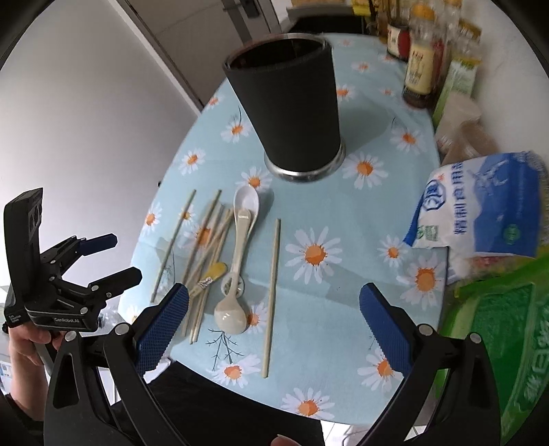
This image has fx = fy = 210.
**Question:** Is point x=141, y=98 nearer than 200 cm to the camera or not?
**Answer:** yes

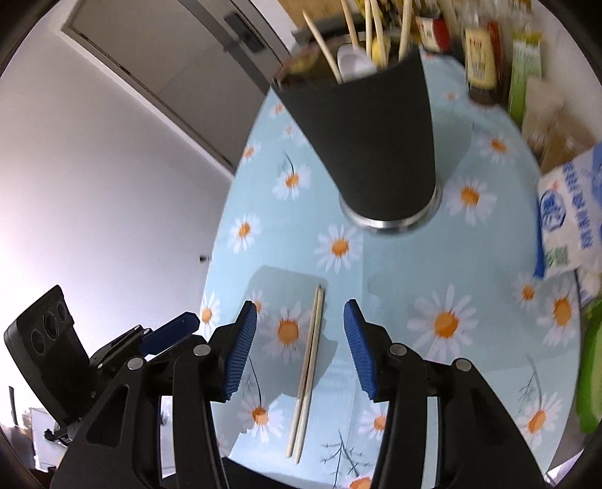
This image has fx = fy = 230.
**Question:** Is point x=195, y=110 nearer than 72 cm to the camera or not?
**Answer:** no

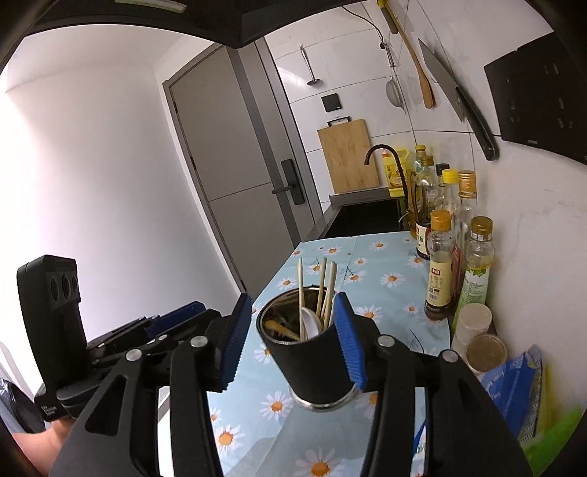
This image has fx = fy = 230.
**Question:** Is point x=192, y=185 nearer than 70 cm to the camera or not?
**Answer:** no

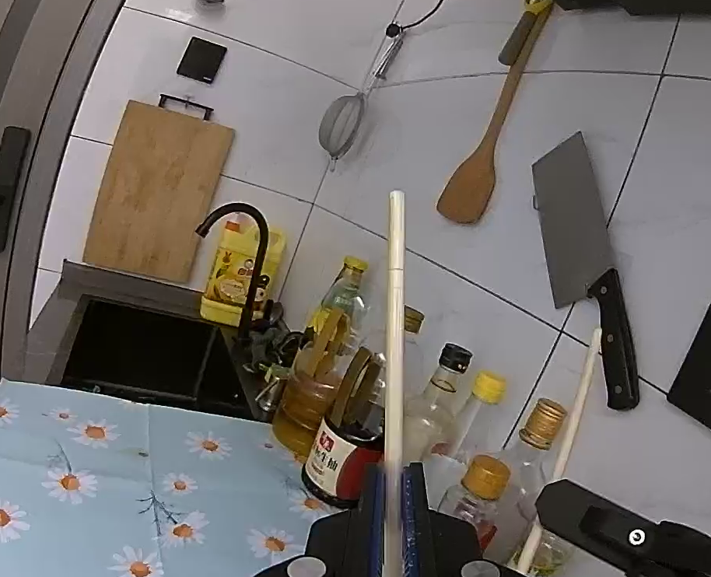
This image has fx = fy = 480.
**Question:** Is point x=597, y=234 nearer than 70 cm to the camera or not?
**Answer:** yes

